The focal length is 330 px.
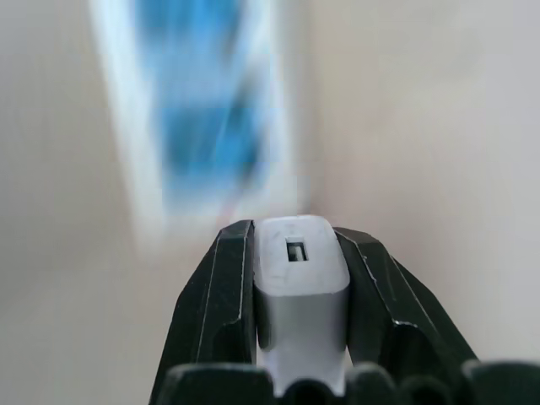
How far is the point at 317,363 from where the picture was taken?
0.08m

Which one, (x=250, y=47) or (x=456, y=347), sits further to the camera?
(x=250, y=47)

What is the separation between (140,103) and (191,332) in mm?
100

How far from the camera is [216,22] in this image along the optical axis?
129mm

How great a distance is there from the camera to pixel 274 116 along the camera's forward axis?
0.14 metres

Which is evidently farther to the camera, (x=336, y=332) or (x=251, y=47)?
(x=251, y=47)

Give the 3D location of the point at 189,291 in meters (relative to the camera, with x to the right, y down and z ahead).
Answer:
(-0.015, 0.018, 0.067)

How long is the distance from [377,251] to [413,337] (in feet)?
0.07

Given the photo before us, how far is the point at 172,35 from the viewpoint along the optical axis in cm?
12.8

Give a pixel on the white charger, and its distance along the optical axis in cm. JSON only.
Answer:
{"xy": [301, 291], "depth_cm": 7.3}

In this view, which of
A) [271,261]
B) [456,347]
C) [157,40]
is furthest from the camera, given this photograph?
[157,40]

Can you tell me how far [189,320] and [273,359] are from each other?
2.9cm

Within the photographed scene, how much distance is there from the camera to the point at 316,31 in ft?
0.48

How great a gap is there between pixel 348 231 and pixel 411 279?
2.5 centimetres

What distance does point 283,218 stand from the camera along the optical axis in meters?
0.10

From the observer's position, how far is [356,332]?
0.242 ft

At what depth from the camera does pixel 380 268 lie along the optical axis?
72 millimetres

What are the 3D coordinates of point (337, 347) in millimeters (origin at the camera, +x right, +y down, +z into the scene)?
(17, 34, 79)
